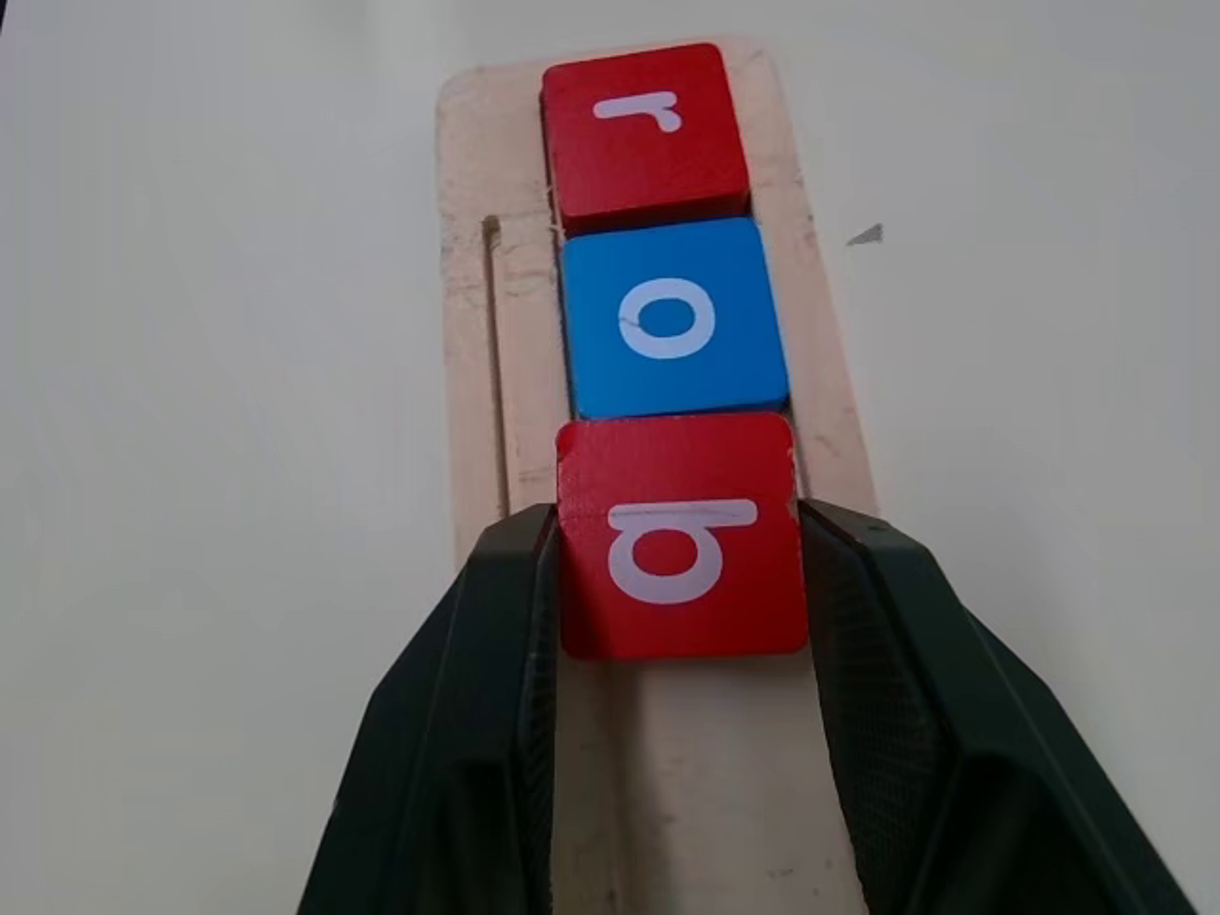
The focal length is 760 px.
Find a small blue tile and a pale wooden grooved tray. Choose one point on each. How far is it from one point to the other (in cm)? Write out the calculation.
Small blue tile: at (668, 304), depth ≈ 12.0 cm
Pale wooden grooved tray: at (696, 805), depth ≈ 10.5 cm
Gap across the image ≈ 7.3 cm
Depth gap = 12.0 - 10.5 = 1.5 cm
Distance = √(gap across the image² + depth gap²) = √(7.3² + 1.5²) = 7.5 cm
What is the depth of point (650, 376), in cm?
11.7
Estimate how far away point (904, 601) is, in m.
0.070
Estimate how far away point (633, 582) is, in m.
0.096
